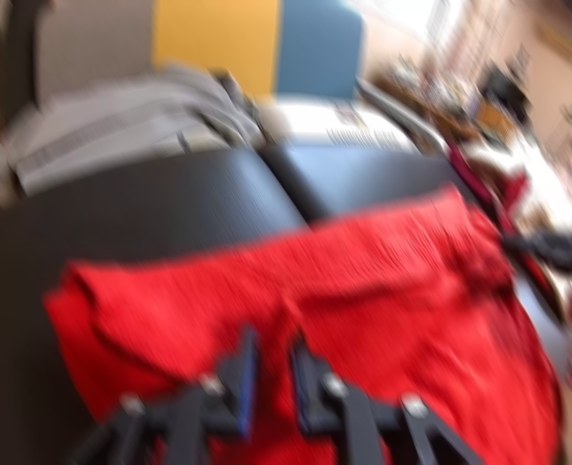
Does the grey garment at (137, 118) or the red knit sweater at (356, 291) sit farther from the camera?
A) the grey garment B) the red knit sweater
A

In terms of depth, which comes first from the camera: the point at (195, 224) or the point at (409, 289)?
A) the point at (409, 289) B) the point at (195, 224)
A

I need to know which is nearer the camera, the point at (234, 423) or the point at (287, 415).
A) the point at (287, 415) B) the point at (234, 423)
B

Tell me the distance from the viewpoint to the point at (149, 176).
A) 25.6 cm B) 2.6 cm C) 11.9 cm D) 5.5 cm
A

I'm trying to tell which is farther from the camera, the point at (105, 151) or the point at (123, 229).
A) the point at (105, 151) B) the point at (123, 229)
A

